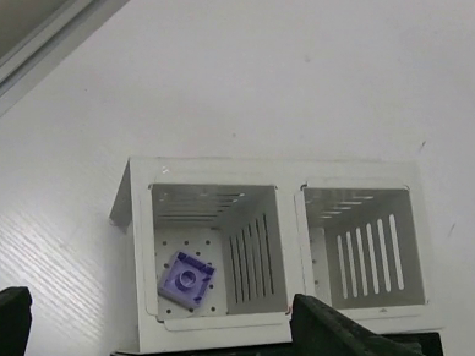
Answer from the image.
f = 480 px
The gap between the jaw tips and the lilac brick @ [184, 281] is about 0.21 meters.
